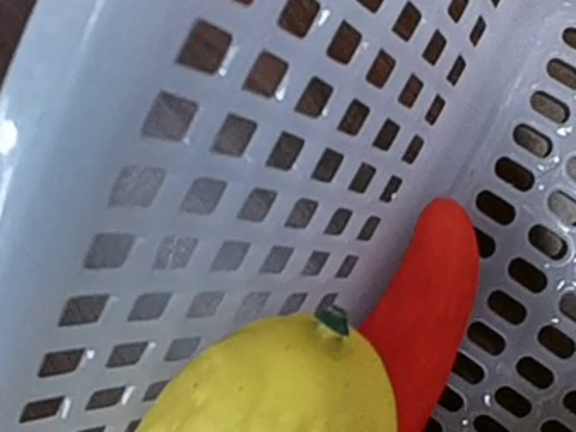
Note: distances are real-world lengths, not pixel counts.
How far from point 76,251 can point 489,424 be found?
123mm

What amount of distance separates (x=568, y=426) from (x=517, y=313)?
0.035 m

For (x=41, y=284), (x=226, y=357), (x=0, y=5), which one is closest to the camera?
(x=41, y=284)

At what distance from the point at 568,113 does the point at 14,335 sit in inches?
5.28

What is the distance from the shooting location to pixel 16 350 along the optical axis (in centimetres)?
7.6

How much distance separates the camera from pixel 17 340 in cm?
7.5

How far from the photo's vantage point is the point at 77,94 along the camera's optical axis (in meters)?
0.064

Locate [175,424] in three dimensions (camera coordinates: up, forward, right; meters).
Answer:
(-0.034, 0.088, -0.018)

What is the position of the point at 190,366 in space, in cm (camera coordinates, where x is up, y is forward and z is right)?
(-2.6, 9.8, -1.7)

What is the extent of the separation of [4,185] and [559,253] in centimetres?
12.9

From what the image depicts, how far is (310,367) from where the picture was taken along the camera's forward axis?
0.092 m

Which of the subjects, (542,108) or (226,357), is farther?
(542,108)

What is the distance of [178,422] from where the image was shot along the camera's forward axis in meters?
0.088

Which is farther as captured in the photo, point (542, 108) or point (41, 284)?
point (542, 108)

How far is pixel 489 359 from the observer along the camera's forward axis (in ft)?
0.481

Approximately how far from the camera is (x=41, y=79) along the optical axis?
0.063m

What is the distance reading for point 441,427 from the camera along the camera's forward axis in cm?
15.4

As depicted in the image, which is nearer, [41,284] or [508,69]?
[41,284]

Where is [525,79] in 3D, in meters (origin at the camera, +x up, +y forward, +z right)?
(0.035, 0.139, 0.062)

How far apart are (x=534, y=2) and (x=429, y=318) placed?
0.082 m

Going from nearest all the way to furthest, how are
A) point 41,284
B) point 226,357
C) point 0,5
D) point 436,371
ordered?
point 41,284 → point 226,357 → point 436,371 → point 0,5

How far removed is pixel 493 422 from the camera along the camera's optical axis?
0.147 metres

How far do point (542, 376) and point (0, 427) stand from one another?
0.130 m
